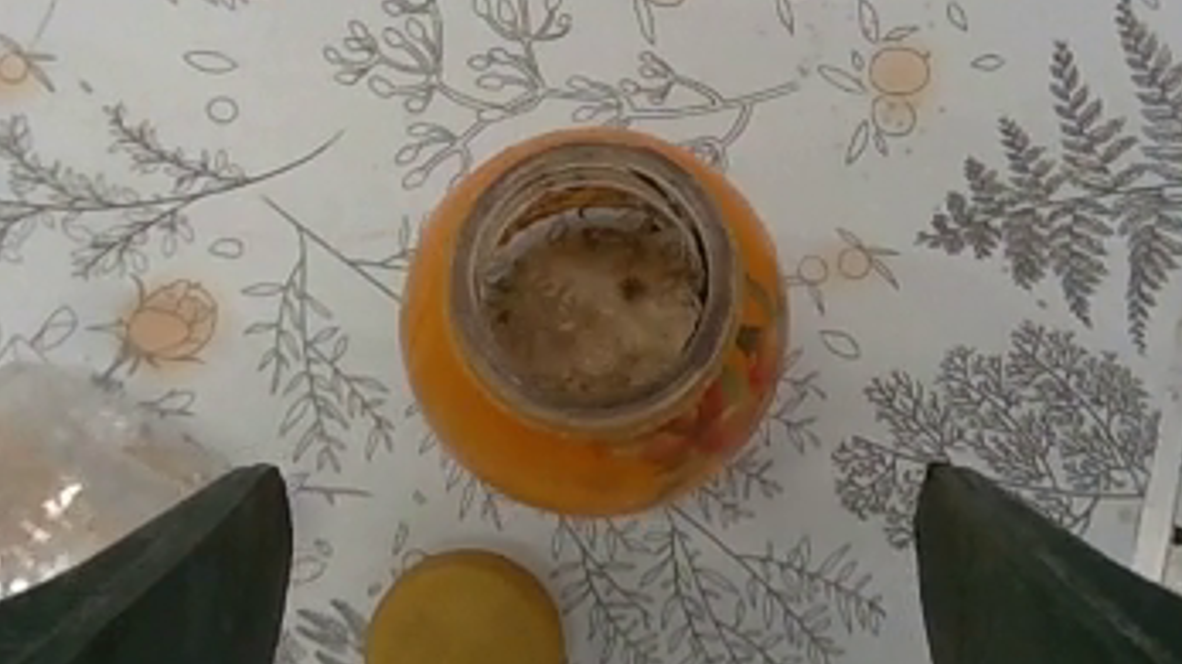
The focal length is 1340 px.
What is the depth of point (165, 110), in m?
0.292
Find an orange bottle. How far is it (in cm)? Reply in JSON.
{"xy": [594, 308], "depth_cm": 17.9}
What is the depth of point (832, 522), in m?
0.282
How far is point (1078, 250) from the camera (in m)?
0.288
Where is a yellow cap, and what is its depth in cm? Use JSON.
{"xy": [464, 648], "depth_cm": 26.8}
